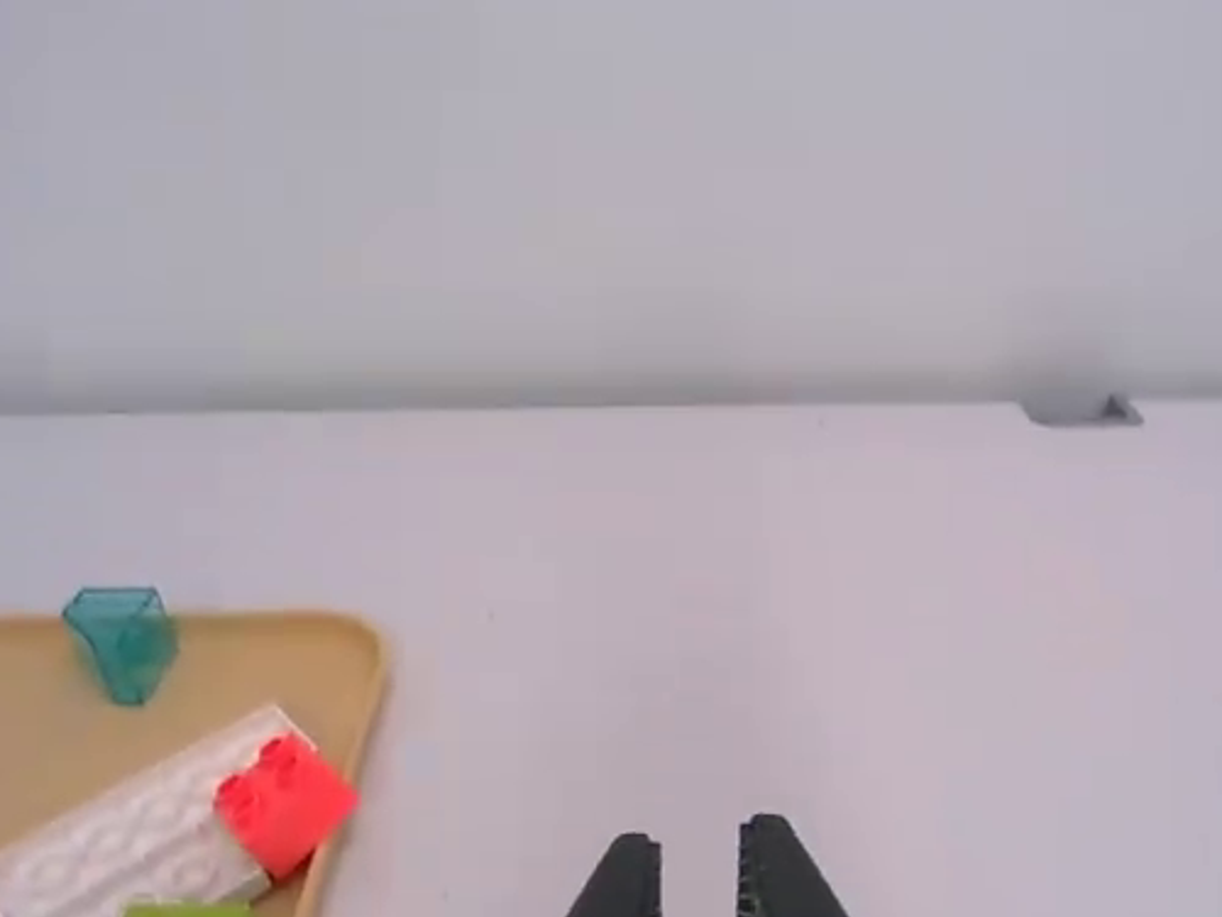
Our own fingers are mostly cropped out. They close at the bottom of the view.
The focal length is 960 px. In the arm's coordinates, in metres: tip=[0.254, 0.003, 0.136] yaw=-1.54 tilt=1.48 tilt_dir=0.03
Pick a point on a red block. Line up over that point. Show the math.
Red block: pixel (284, 803)
Going straight down, the gripper lands: below the picture
Gap right in the picture ≈ -0.126 m
Gap up in the picture ≈ 0.141 m
Picture right, in the arm's axes = (cos(yaw), sin(yaw)) = (cos(-1.54), sin(-1.54)) = (0.031, -1.000)
Picture up, in the arm's axes = (-sin(yaw), cos(yaw)) = (1.000, 0.031)
Move = gap right × picture right + gap up × picture up = -0.126 × (0.031, -1.000) + 0.141 × (1.000, 0.031) = (0.137, 0.130) m
Goal = tip + move = (0.254, 0.003) + (0.137, 0.130) = (0.391, 0.133) m
Distance to move = √(0.137² + 0.130²) = 0.189 m
Lined up already (within 0.02 m)? 0.189 ≥ 0.02, so no
